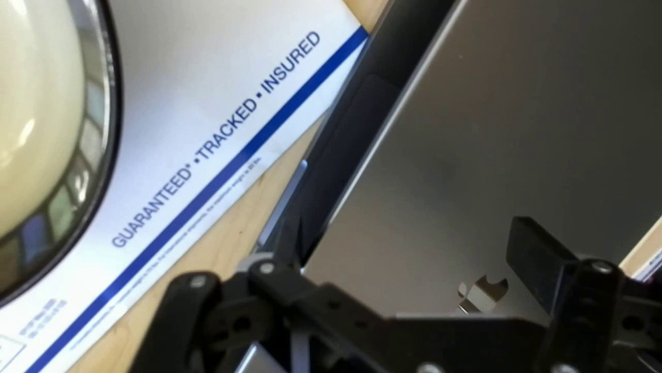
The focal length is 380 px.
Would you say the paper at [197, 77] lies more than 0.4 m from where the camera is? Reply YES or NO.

NO

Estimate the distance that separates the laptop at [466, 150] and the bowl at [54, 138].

0.197 m

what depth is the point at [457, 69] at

0.193 m

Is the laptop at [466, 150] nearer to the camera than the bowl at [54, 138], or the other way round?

the bowl

